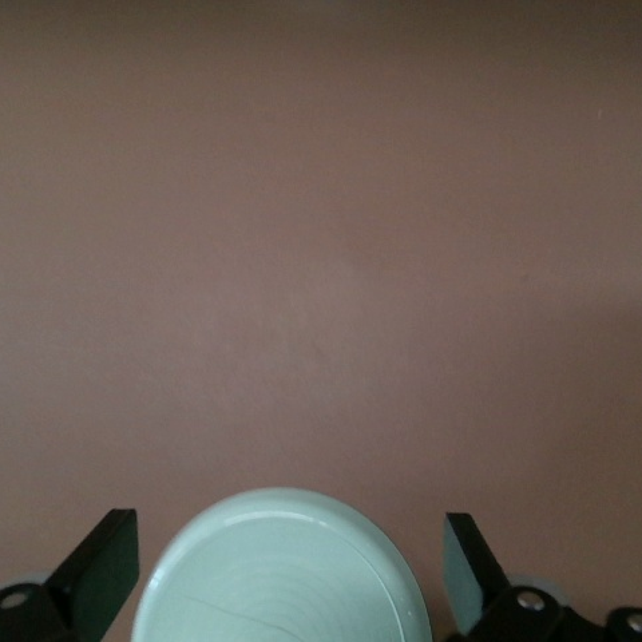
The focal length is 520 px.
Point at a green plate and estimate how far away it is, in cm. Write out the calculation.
Position in the image: (276, 565)
Edges: (158, 565), (407, 565)
Apparent span = 407 - 158 = 249 px
Actual span ~ 14.6 cm
Distance from the camera = focal length * actual span / apparent span = 520 * 14.6 / 249 = 30.5 cm
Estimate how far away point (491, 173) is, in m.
0.367
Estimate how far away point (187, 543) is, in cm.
30.5
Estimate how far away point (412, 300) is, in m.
0.351
